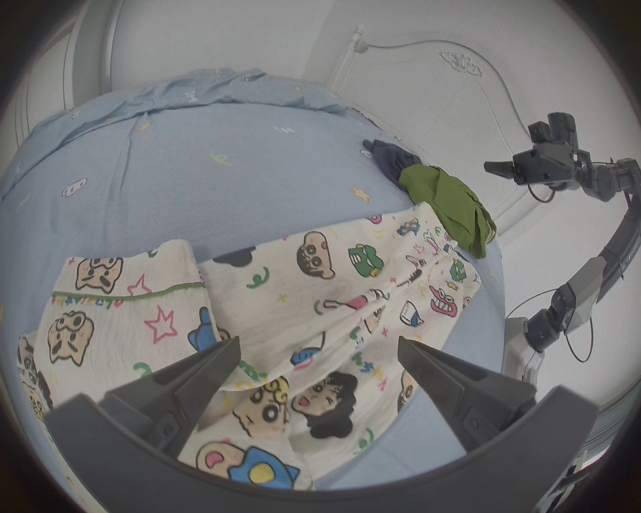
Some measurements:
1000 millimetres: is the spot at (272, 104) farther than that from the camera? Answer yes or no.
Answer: no
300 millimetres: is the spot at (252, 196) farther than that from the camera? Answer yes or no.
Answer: no
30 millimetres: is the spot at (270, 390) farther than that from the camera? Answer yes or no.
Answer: yes
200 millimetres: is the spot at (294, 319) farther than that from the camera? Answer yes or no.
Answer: no
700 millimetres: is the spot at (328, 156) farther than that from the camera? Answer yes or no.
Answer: no
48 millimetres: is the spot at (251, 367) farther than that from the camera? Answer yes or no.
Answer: yes
